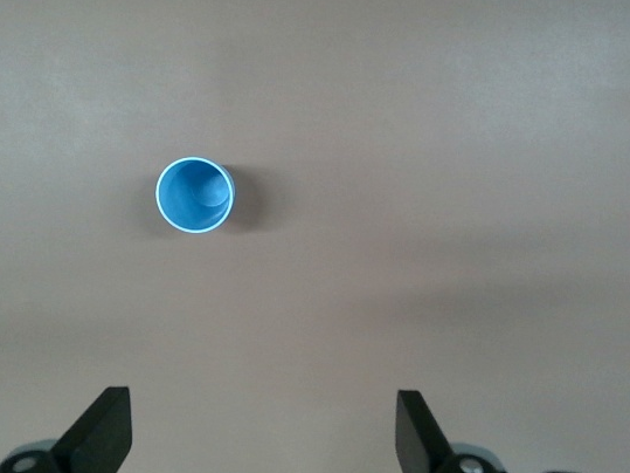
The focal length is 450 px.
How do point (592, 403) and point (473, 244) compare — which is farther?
point (592, 403)

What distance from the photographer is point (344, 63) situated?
1.790 ft

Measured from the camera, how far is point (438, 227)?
1.936ft

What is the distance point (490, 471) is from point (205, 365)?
550 mm

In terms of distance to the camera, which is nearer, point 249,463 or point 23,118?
point 23,118

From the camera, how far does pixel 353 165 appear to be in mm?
569

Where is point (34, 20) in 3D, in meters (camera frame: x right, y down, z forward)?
(-0.330, -0.254, 0.513)

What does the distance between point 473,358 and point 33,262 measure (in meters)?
0.60

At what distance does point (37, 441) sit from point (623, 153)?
2.854 feet

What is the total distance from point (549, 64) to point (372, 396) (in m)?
0.48

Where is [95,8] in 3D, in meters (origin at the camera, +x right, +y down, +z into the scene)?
(-0.258, -0.267, 0.515)

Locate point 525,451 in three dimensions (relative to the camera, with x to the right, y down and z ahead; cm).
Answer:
(30.2, 30.8, 65.8)

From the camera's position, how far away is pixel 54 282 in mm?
572

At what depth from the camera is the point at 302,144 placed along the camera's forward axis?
0.56m

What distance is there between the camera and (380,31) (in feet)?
1.78

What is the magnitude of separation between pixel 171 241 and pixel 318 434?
13.24 inches

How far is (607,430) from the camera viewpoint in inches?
25.92

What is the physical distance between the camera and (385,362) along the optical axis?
0.62m

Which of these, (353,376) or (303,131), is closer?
(303,131)

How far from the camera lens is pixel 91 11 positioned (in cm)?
51.5

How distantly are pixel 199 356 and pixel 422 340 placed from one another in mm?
302
